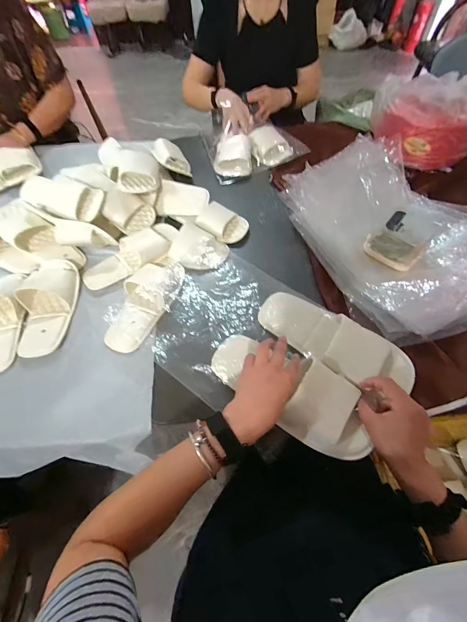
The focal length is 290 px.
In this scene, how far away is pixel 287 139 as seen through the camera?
3.048ft

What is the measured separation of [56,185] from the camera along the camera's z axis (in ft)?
2.268

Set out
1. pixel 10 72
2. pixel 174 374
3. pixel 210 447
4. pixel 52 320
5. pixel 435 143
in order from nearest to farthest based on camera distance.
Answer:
pixel 210 447 < pixel 174 374 < pixel 52 320 < pixel 435 143 < pixel 10 72

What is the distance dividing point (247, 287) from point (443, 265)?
43.4 cm

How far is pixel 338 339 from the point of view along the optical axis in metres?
0.472

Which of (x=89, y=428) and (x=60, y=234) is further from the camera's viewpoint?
(x=60, y=234)

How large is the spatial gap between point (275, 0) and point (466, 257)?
1.119m

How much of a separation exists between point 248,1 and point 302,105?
0.421 m

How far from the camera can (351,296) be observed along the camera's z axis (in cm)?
58.3

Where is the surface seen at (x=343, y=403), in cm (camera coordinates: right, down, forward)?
(16.6, 14.0, 43.0)

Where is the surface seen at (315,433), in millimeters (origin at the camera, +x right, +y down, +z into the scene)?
(122, 181, 423)

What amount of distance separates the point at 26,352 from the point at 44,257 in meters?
0.262

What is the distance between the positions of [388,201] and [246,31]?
37.19 inches

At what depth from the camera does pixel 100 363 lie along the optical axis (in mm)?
530

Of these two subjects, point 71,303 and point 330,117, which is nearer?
point 71,303

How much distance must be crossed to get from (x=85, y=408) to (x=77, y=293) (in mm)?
251

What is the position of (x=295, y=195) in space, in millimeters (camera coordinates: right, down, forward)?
(135, -251, 620)

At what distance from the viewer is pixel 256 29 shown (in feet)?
3.549

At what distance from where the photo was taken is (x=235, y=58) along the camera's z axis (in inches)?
46.02

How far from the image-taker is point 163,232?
686mm

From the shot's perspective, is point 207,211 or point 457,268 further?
point 207,211

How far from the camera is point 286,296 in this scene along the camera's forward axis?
0.562m

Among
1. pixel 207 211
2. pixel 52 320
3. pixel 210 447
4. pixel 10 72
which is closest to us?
pixel 210 447
